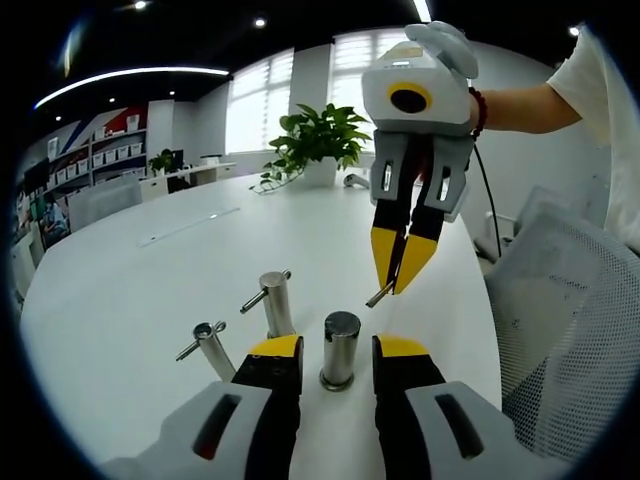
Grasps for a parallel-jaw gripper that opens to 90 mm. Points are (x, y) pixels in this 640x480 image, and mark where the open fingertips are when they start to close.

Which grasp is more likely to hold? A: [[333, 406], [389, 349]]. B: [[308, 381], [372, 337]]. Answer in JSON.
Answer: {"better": "B", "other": "slips"}

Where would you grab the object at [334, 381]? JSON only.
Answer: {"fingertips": [[306, 349], [372, 356]]}

